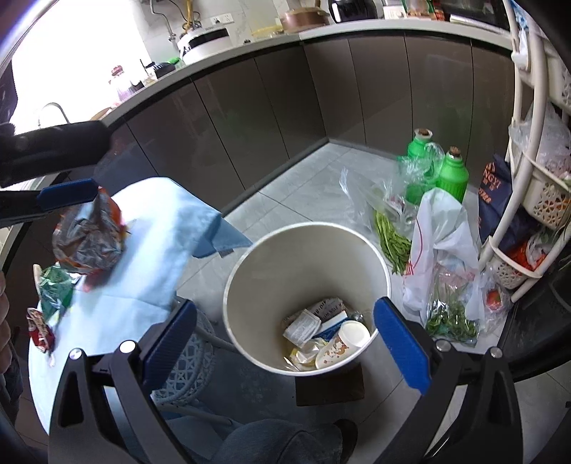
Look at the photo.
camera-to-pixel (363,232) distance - 33.7 inches
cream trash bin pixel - (243,286)
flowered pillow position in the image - no flowered pillow in this image
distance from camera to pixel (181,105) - 29.2 inches
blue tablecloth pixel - (161,228)
